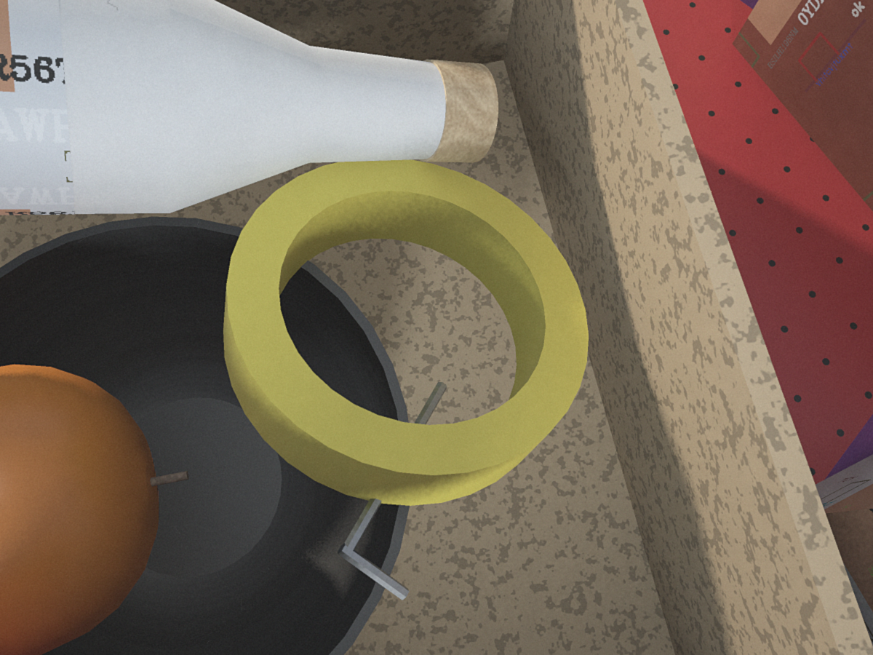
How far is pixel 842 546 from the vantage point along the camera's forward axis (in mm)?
221

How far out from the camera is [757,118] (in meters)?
0.326

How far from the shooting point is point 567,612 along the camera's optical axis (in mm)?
266

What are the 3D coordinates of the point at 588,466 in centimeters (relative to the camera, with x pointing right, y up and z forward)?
(5.5, -5.1, 28.0)

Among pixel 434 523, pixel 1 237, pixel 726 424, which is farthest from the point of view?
pixel 1 237

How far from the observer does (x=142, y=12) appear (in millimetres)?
175

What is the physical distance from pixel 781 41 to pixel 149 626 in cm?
32.1

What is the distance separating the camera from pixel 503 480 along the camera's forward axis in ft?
0.912

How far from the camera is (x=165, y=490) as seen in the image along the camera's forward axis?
0.271 meters

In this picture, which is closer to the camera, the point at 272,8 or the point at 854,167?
the point at 272,8

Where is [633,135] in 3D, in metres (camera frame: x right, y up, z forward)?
(0.052, 0.051, 0.204)

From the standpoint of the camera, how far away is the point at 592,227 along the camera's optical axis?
0.255 meters

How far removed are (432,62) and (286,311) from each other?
9.5cm

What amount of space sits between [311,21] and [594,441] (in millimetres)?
184

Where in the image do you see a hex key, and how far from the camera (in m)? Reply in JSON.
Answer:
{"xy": [371, 510], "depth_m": 0.202}

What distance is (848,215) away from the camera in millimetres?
314

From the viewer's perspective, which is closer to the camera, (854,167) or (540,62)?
(540,62)

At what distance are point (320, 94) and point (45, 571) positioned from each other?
0.138 m
